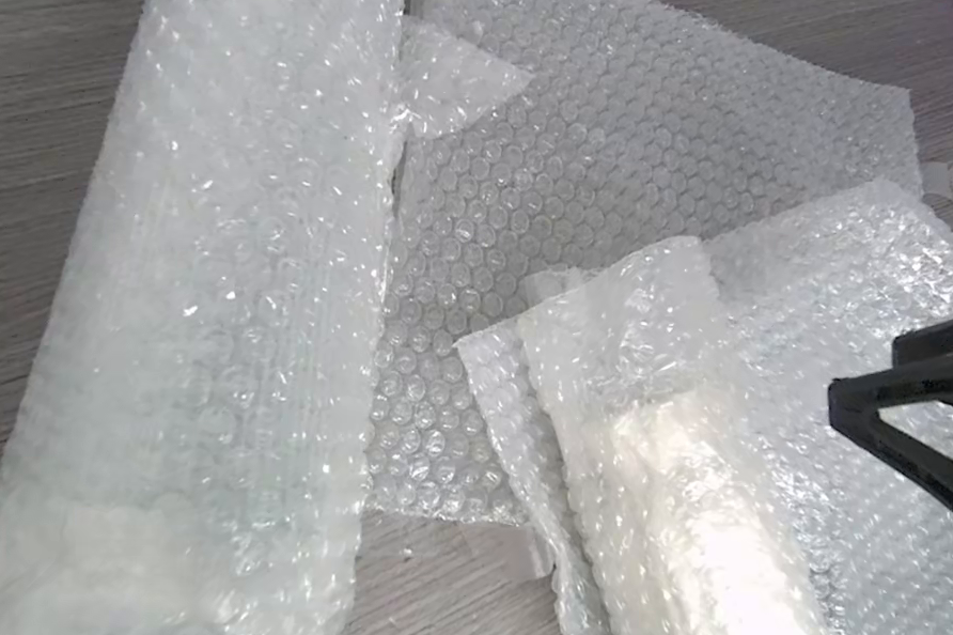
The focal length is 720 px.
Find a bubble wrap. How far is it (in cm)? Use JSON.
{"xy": [168, 531], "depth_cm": 15.7}
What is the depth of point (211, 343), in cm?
17.1
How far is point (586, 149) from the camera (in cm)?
32.5
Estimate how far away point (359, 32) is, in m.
0.22
